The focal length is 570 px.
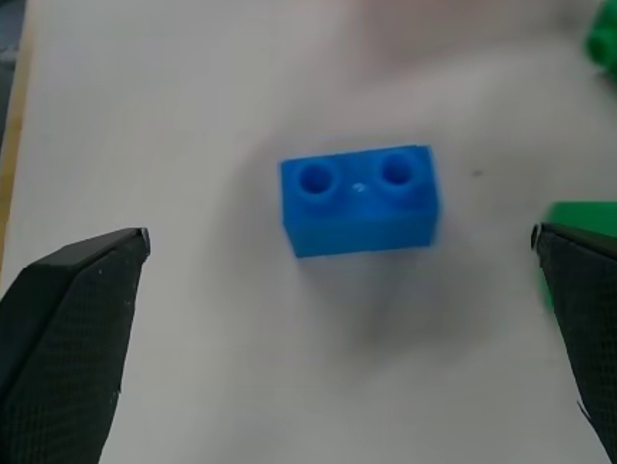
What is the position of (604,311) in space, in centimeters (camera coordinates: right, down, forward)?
(4.2, 1.1, 8.1)

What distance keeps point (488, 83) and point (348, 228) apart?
0.058m

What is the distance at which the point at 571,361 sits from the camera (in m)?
0.091

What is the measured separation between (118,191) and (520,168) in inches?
3.90

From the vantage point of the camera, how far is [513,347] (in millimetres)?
116

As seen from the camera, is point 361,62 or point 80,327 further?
point 361,62

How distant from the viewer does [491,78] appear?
0.141 m

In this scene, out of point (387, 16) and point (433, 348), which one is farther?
point (387, 16)

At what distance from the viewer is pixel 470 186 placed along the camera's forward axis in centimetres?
13.1

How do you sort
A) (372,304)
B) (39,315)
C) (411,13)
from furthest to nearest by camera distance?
(411,13) > (372,304) > (39,315)

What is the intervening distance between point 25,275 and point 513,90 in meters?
0.117

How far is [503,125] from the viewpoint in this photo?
13.6cm

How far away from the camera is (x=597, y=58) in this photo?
0.136m

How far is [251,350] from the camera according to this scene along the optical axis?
0.123m

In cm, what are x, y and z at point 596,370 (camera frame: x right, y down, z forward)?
(4.2, 2.0, 8.3)

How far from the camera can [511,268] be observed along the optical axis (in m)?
0.123

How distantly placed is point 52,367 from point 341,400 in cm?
6.6

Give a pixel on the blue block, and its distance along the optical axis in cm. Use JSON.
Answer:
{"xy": [360, 201], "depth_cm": 11.2}
